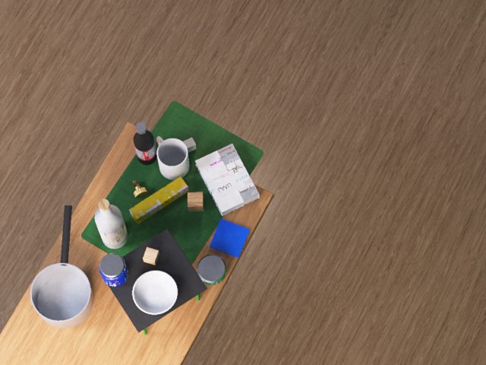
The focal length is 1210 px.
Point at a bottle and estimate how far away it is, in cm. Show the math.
Position in the image: (144, 144)
Edge pixels: (134, 145), (154, 141)
Span in pixels = sqrt((154 - 134)**2 + (145 - 141)**2) = 20 px
Actual span ~ 5.9 cm
Depth = focal length * actual span / span in pixels = 1210 * 5.9 / 20 = 356.9 cm
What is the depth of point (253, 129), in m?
4.694
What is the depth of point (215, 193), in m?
3.576
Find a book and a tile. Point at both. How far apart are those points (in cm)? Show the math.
Book: at (227, 179), depth ~ 359.0 cm
Tile: at (229, 238), depth ~ 356.0 cm
Gap in the image plane ~ 17.2 cm
Depth gap = 359.0 - 356.0 = 3.0 cm
Distance = sqrt(gap in the image plane**2 + depth gap**2) = sqrt(17.2**2 + 3.0**2) = 17.5 cm
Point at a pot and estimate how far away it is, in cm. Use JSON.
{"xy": [62, 287], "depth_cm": 351.3}
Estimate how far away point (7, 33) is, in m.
4.832
